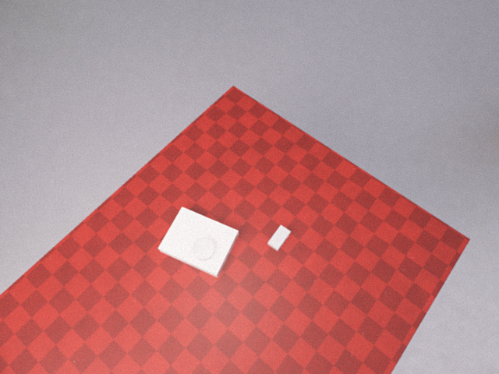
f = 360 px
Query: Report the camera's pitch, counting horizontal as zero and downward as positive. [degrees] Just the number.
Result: 63
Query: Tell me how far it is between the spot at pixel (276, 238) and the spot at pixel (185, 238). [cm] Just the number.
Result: 20.1
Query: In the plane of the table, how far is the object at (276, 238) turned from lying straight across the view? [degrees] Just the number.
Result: 54
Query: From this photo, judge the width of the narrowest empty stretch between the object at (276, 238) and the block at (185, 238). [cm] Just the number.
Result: 7.0
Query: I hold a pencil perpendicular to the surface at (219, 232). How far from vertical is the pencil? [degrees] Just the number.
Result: 0
